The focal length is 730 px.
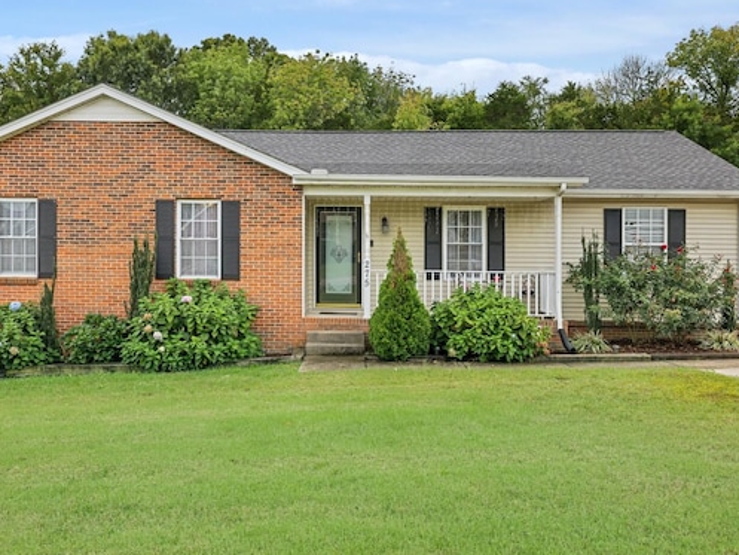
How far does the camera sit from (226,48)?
1751 inches

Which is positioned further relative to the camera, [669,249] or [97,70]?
[97,70]

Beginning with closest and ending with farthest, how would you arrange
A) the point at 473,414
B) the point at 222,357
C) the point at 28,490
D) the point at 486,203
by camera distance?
the point at 28,490 → the point at 473,414 → the point at 222,357 → the point at 486,203

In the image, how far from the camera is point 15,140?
11931 millimetres

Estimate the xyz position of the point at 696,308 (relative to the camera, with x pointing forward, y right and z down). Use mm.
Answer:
(12770, 5660, 541)

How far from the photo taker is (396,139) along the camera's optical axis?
1725cm

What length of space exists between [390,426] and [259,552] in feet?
10.4

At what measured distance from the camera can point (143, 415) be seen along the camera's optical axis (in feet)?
26.1

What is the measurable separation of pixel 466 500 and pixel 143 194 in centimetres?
892

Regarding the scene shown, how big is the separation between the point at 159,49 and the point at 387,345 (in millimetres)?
36020

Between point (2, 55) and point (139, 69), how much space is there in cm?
1038

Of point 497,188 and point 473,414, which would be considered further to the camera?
point 497,188

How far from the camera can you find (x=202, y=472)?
5.60 metres

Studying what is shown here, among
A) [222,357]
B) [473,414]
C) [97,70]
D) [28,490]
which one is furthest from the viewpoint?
[97,70]

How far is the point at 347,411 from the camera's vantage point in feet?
25.7

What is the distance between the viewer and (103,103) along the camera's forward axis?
12004 mm

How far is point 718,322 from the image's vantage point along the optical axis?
13.7m

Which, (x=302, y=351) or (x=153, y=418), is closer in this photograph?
(x=153, y=418)

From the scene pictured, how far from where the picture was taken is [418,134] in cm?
1768

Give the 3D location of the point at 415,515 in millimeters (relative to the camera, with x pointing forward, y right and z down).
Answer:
(4665, 294, 1525)

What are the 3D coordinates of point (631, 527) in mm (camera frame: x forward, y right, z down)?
(4491, 1597, 1526)

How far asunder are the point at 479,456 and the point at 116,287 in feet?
26.4

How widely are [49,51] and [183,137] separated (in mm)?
34427
